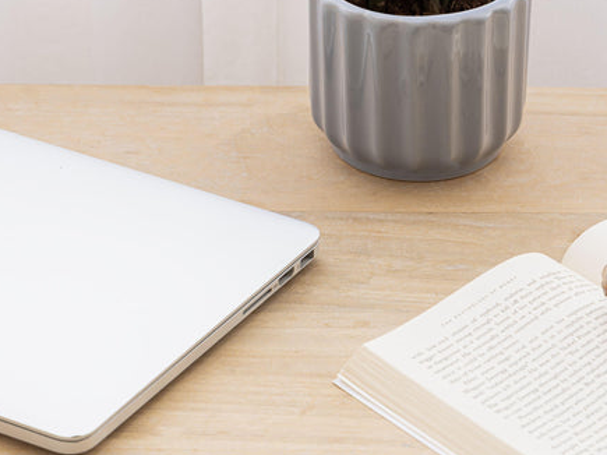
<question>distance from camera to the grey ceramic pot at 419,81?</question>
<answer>41.5 inches</answer>
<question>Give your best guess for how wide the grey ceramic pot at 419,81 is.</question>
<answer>4.9 inches</answer>
